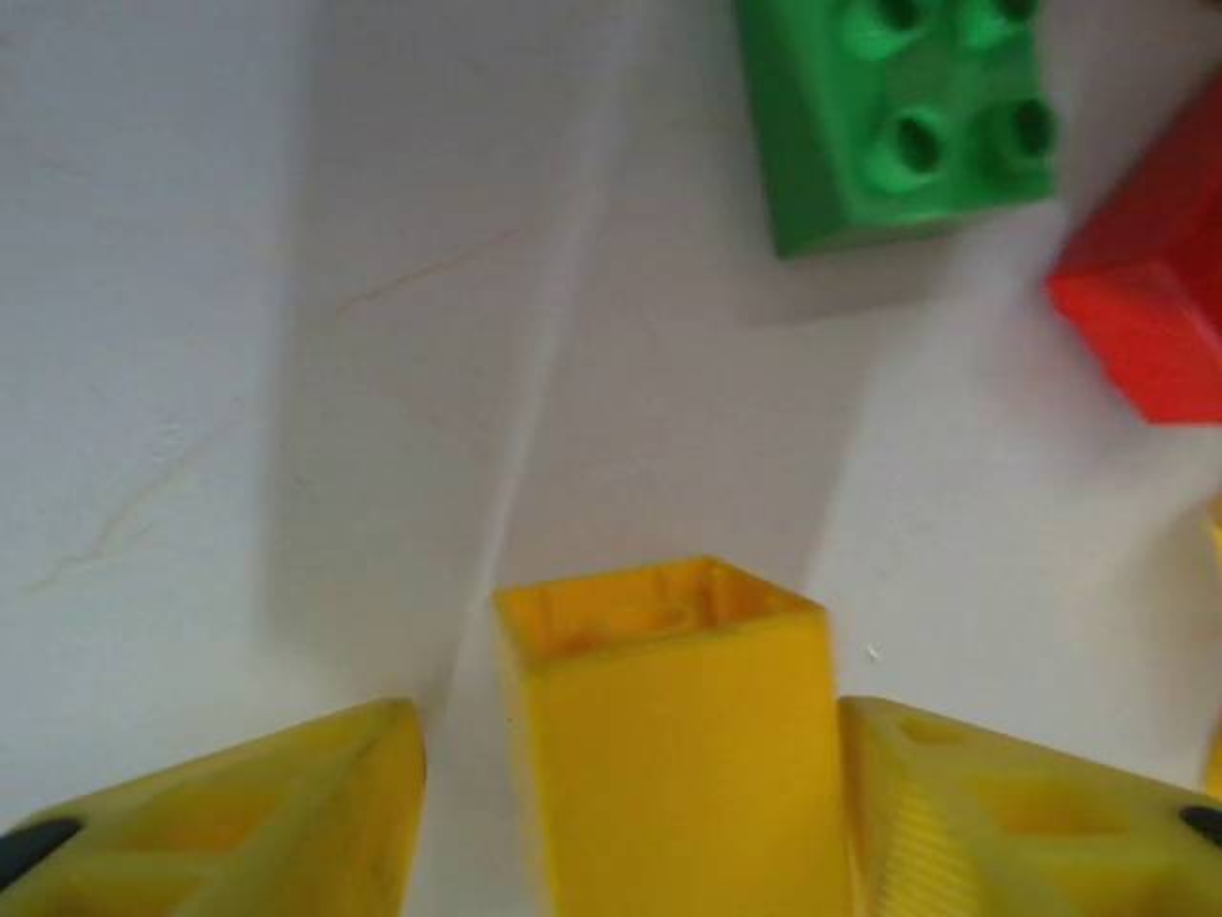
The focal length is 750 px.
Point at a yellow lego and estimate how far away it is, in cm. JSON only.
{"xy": [669, 803], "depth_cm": 7.2}
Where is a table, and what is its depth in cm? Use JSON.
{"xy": [287, 287], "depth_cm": 9.0}
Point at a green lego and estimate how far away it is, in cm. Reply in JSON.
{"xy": [907, 115], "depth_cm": 8.6}
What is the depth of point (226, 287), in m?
0.088
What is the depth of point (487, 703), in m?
0.099
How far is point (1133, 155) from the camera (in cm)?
12.3
